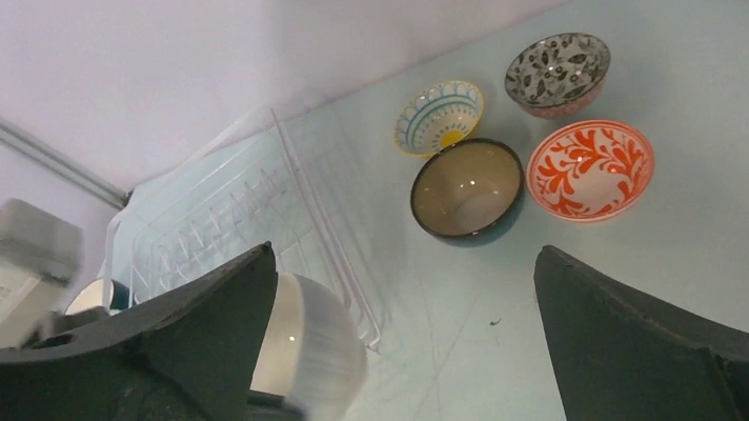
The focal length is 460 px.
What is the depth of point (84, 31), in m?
0.675
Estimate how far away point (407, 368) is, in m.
0.460
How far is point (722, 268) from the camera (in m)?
0.380
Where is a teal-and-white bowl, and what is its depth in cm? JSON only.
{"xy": [440, 115], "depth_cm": 60.9}
